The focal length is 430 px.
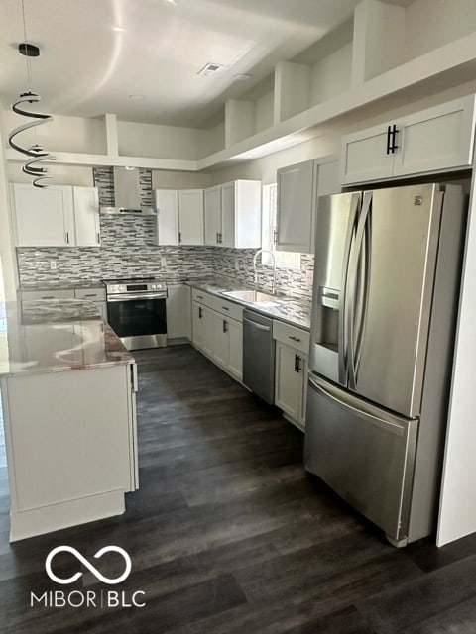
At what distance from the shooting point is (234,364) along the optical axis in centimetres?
464

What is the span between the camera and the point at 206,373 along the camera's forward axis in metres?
4.96

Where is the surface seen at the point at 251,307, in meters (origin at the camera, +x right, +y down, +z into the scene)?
(0.13, -0.09, 4.06)

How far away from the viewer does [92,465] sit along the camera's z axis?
2422 millimetres

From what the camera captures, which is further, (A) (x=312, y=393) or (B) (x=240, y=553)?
(A) (x=312, y=393)

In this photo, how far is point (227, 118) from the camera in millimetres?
4895

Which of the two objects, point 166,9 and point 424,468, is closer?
point 424,468

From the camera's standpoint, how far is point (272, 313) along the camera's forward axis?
146 inches

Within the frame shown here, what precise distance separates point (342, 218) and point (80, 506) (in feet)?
7.18

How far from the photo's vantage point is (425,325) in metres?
2.03

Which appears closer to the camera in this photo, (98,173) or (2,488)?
(2,488)

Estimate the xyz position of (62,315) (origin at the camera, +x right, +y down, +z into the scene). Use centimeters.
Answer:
(-144, -1, 354)

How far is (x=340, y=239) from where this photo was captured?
2.44 meters

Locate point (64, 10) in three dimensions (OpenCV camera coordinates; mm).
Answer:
(-1146, -2033, 2859)

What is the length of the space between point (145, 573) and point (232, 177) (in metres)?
4.88

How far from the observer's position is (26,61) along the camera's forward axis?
3740mm

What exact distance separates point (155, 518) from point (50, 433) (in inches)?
30.2

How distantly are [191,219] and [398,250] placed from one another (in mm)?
4373

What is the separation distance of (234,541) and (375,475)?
0.83m

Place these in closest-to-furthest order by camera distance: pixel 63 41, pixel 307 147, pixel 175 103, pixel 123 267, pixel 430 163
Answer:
1. pixel 430 163
2. pixel 63 41
3. pixel 307 147
4. pixel 175 103
5. pixel 123 267

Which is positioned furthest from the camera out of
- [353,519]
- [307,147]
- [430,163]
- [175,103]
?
[175,103]

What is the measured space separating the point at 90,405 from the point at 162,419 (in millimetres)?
1441

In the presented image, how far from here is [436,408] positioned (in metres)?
2.16
